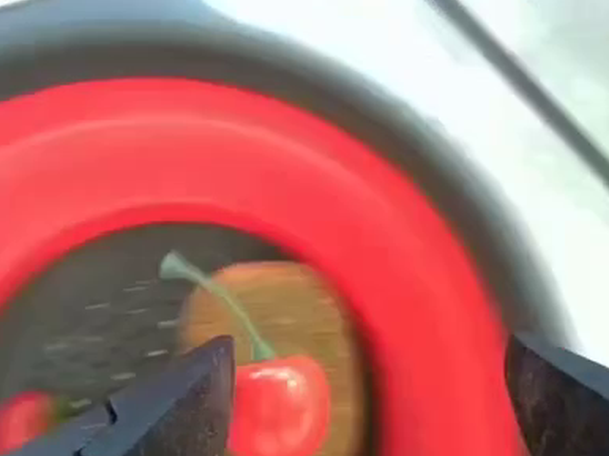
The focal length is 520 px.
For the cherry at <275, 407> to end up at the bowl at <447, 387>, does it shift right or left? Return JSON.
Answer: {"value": "right"}
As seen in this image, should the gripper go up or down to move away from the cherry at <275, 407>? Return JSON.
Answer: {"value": "up"}
